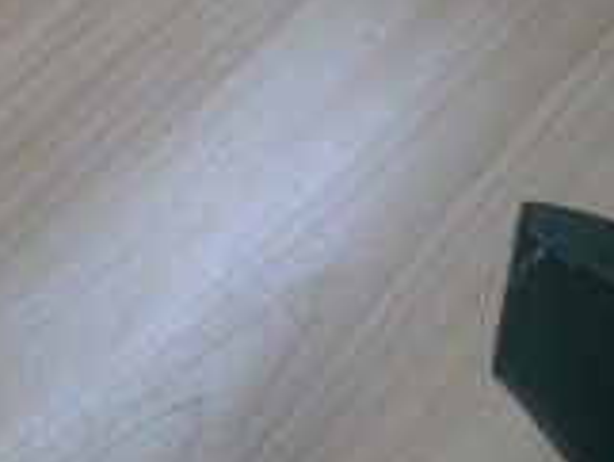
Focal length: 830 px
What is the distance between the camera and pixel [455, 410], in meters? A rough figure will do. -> 0.18 meters.
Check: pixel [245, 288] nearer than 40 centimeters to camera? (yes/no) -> Yes.
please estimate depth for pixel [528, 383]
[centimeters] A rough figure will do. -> 11 centimeters.
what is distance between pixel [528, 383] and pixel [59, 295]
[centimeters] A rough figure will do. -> 11 centimeters.
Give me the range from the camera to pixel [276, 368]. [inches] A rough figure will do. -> 7 inches.
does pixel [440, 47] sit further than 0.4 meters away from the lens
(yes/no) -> No.
